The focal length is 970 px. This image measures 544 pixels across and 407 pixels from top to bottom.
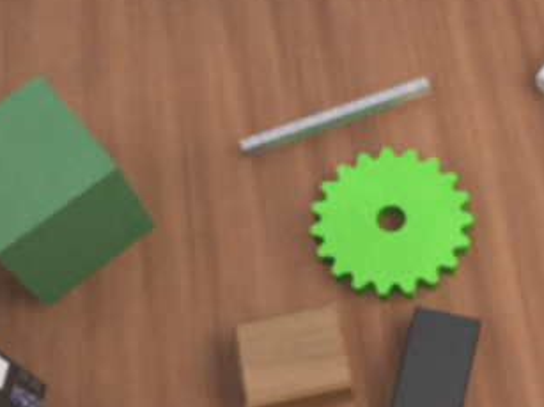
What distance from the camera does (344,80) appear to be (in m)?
0.334

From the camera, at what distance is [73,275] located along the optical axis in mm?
309

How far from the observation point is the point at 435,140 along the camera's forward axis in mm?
319

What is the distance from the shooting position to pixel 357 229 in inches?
11.84

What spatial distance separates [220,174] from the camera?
32.5 cm

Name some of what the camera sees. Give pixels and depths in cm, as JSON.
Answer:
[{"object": "block", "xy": [429, 399], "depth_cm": 26.9}, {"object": "gear", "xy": [403, 248], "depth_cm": 29.5}]

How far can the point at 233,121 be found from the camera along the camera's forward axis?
1.095 ft

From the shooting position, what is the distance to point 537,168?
0.308 m
